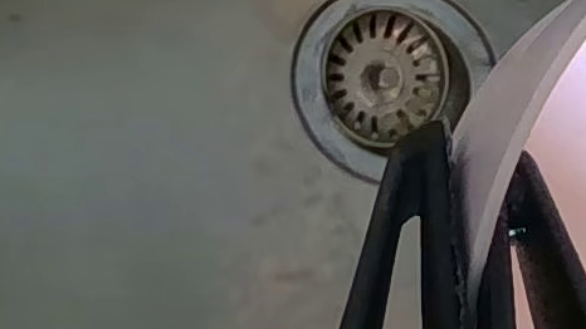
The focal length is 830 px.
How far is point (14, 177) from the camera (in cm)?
39.1
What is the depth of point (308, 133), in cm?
43.3
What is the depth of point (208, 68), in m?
0.42
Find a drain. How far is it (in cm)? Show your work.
Pixel: (395, 55)
Edge pixels: (304, 126), (459, 10)
Size in the image = sqrt((459 - 304)^2 + (126 - 10)^2) = 194 px
Actual size: about 11.0 cm
Distance from the camera = focal length * actual size / size in the image = 830 * 11.0 / 194 = 47.1 cm
